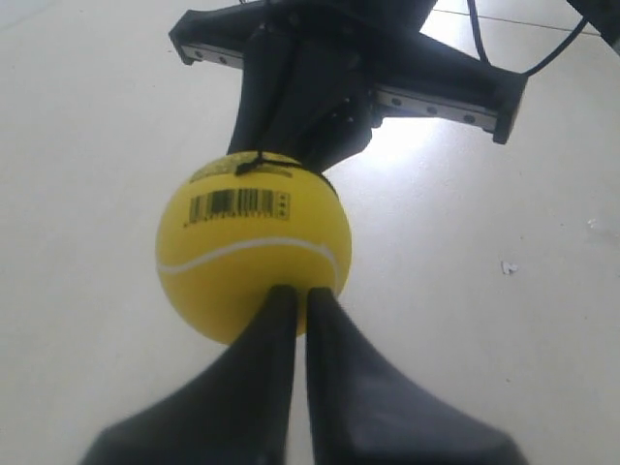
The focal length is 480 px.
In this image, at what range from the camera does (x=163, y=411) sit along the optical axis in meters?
0.063

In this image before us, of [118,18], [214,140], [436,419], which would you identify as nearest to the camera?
[436,419]

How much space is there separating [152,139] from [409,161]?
0.195 metres

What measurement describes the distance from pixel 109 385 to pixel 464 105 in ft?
0.594

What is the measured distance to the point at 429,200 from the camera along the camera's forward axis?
0.333 meters

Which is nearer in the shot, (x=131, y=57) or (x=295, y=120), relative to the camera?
(x=295, y=120)

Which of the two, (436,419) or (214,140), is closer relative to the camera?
(436,419)

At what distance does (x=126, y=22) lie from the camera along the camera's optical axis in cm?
52.3

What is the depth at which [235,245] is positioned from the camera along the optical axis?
117mm

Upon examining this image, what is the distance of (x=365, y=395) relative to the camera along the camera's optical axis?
2.69 inches

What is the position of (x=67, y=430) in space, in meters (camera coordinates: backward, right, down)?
(-0.188, -0.094, 0.086)

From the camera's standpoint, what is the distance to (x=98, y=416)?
7.64 inches

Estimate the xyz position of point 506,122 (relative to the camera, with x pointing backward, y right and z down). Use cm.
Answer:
(-16.1, 6.6, -3.0)

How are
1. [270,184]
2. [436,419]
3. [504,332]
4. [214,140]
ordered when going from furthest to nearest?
[214,140] > [504,332] > [270,184] > [436,419]

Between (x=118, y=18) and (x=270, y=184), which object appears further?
(x=118, y=18)

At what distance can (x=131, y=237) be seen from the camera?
0.272 metres

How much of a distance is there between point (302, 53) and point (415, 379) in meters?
0.153

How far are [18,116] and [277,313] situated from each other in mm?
342

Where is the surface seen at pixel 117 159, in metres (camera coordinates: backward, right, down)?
(-0.329, -0.131, -0.035)

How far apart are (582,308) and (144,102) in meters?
0.345

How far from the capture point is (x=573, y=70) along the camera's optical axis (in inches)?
21.69

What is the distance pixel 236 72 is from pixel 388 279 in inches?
10.96

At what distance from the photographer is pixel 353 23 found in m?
0.165
